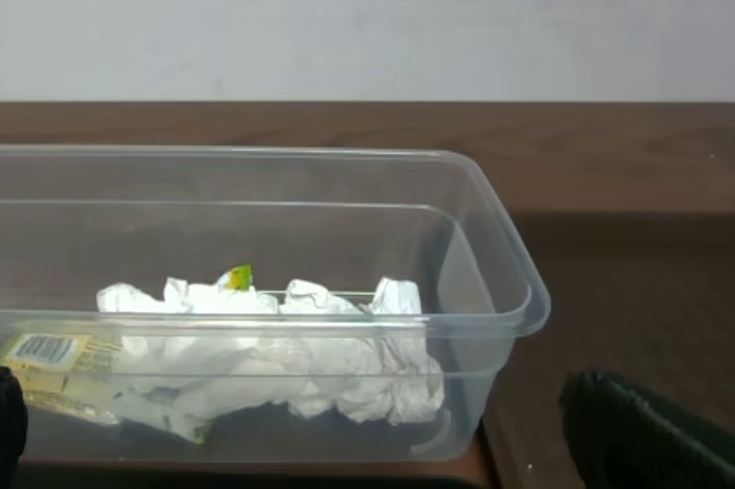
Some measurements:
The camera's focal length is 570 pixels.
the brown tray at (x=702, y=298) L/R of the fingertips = Right
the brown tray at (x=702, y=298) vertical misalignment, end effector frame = Down by 14.1 cm
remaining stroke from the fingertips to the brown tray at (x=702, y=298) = 21.9 cm
